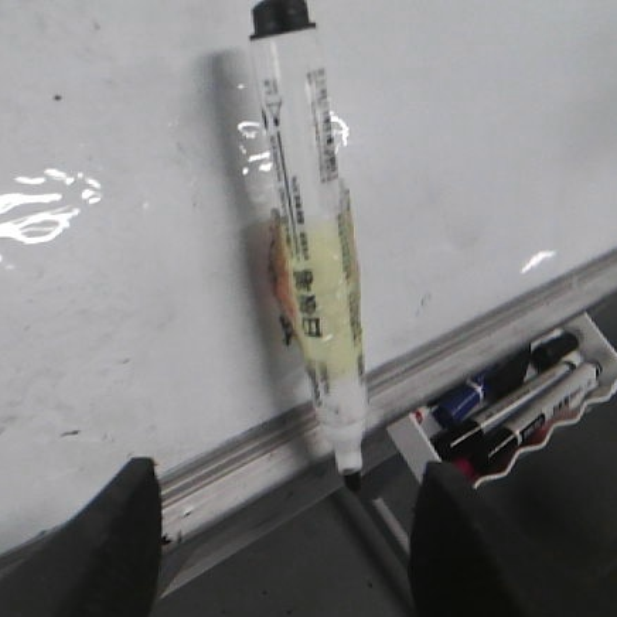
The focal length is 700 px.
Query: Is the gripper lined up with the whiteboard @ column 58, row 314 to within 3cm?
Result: nope
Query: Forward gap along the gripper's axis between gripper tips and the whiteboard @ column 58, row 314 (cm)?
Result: 4.6
